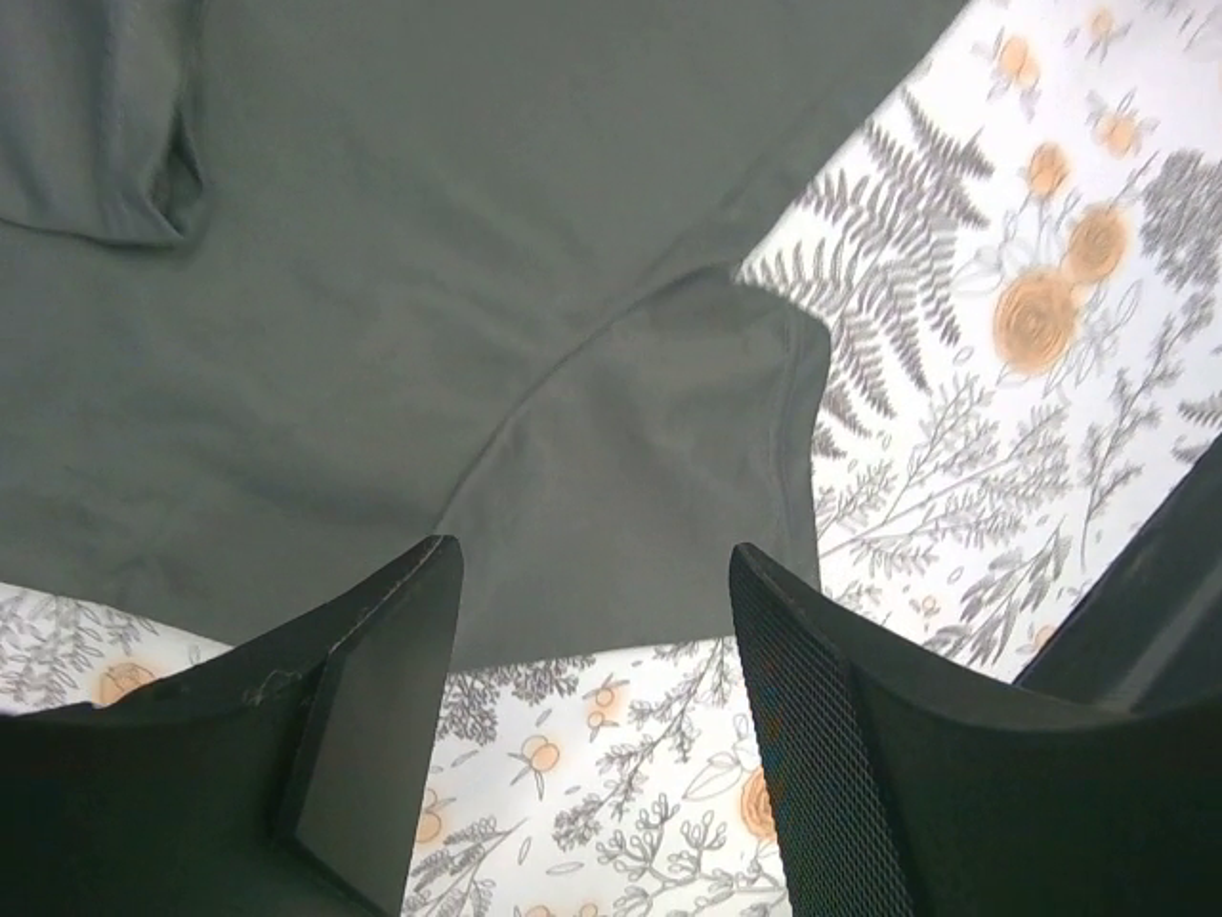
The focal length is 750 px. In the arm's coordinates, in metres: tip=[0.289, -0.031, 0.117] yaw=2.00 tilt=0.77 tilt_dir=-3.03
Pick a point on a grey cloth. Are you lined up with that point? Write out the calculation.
Grey cloth: pixel (455, 314)
Going straight down, the gripper lands at: (504, 472)
Gap right in the image: about -0.015 m
Gap up in the image: about 0.051 m
Image right, in the arm's axes = (cos(yaw), sin(yaw)) = (cos(2.00), sin(2.00)) = (-0.416, 0.909)
Image up, in the arm's axes = (-sin(yaw), cos(yaw)) = (-0.909, -0.416)
Move = gap right * image right + gap up * image up = -0.015 * (-0.416, 0.909) + 0.051 * (-0.909, -0.416) = (-0.040, -0.035) m
Goal = tip + move = (0.289, -0.031) + (-0.040, -0.035) = (0.249, -0.066) m
Length of the move = sqrt((-0.040)^2 + (-0.035)^2) = 0.053 m
Lined up (within 0.02 m)? 0.053 >= 0.02, so no
